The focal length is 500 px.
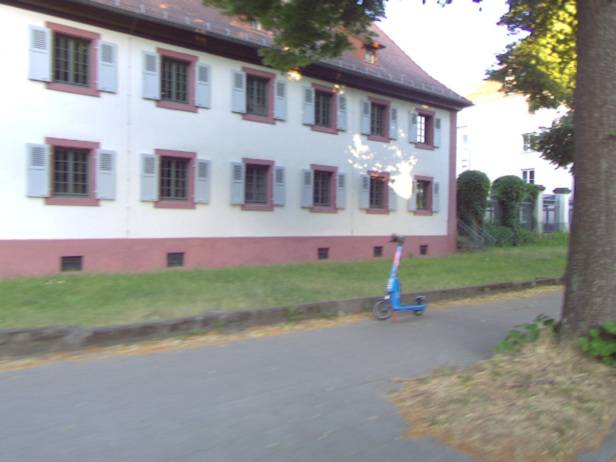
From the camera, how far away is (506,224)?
27546mm

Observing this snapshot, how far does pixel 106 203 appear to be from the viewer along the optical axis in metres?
14.1

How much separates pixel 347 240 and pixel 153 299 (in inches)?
499

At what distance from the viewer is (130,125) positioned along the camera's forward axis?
47.2ft

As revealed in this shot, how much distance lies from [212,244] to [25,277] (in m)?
6.37

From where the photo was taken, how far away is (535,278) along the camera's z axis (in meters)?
11.4

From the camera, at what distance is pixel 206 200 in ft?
52.4

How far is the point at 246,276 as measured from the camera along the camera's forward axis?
436 inches

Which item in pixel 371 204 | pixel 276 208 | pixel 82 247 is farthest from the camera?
pixel 371 204

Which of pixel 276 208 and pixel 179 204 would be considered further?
pixel 276 208

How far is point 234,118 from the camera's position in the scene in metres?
16.6

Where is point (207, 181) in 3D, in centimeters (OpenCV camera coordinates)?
(-327, -154, 1596)

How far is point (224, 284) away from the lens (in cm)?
980

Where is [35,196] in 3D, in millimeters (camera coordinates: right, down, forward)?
(-7179, -884, 12852)

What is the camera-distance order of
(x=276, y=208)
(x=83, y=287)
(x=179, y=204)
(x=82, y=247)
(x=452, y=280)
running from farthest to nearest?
1. (x=276, y=208)
2. (x=179, y=204)
3. (x=82, y=247)
4. (x=452, y=280)
5. (x=83, y=287)

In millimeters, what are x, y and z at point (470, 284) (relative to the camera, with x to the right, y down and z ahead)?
(3139, 998, 9815)

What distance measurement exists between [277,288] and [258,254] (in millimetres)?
8210

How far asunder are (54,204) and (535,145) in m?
15.1

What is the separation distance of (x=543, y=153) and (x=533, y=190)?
13.8 metres

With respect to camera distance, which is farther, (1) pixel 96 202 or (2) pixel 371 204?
(2) pixel 371 204

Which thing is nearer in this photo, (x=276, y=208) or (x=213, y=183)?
(x=213, y=183)

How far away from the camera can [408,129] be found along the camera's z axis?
22.3m

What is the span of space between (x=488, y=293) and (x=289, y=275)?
420cm
